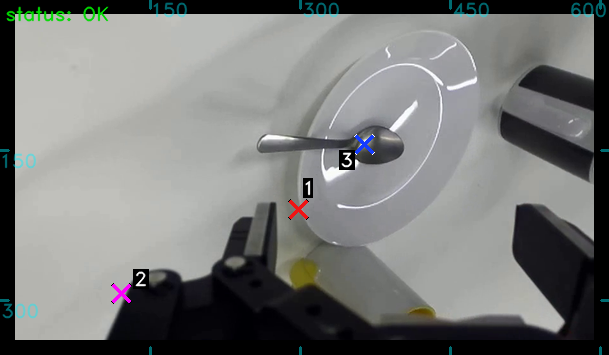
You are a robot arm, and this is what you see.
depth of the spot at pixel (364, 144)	0.34 m.
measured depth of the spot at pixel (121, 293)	0.30 m.
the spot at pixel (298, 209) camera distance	0.35 m.
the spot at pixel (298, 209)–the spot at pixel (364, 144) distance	0.07 m.
